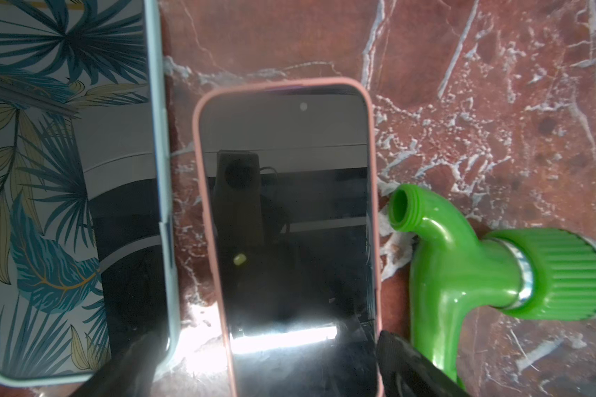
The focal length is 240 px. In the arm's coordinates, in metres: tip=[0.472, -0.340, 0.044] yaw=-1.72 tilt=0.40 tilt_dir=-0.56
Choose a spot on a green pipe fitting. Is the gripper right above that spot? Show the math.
Green pipe fitting: at (532, 272)
Going straight down, the gripper lands at: (262, 325)
Offset right in the picture ~ 0.108 m
Offset up in the picture ~ 0.024 m
Picture right, in the arm's axes = (cos(yaw), sin(yaw)) = (cos(-1.72), sin(-1.72)) = (-0.149, -0.989)
Picture up, in the arm's axes = (-sin(yaw), cos(yaw)) = (0.989, -0.149)
Move = offset right * picture right + offset up * picture up = 0.108 * (-0.149, -0.989) + 0.024 * (0.989, -0.149) = (0.008, -0.110) m
Goal = tip + move = (0.472, -0.340) + (0.008, -0.110) = (0.480, -0.450) m
Length of the move = sqrt(0.008**2 + (-0.110)**2) = 0.110 m
Lined up (within 0.02 m)? 0.110 >= 0.02, so no
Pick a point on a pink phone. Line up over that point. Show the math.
Pink phone: at (284, 146)
Going straight down, the gripper lands at: (262, 325)
Offset right in the picture ~ 0.010 m
Offset up in the picture ~ 0.074 m
Picture right, in the arm's axes = (cos(yaw), sin(yaw)) = (cos(-1.72), sin(-1.72)) = (-0.149, -0.989)
Picture up, in the arm's axes = (-sin(yaw), cos(yaw)) = (0.989, -0.149)
Move = offset right * picture right + offset up * picture up = 0.010 * (-0.149, -0.989) + 0.074 * (0.989, -0.149) = (0.072, -0.021) m
Goal = tip + move = (0.472, -0.340) + (0.072, -0.021) = (0.544, -0.361) m
Length of the move = sqrt(0.072**2 + (-0.021)**2) = 0.075 m
Lined up to begin with (within 0.02 m)? 0.075 >= 0.02, so no
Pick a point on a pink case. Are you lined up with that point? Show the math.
Pink case: at (207, 205)
Going straight down, the gripper lands at: (262, 325)
Offset right in the picture ~ -0.023 m
Offset up in the picture ~ 0.051 m
Picture right, in the arm's axes = (cos(yaw), sin(yaw)) = (cos(-1.72), sin(-1.72)) = (-0.149, -0.989)
Picture up, in the arm's axes = (-sin(yaw), cos(yaw)) = (0.989, -0.149)
Move = offset right * picture right + offset up * picture up = -0.023 * (-0.149, -0.989) + 0.051 * (0.989, -0.149) = (0.054, 0.015) m
Goal = tip + move = (0.472, -0.340) + (0.054, 0.015) = (0.526, -0.325) m
Length of the move = sqrt(0.054**2 + 0.015**2) = 0.056 m
Lined up (within 0.02 m)? 0.056 >= 0.02, so no
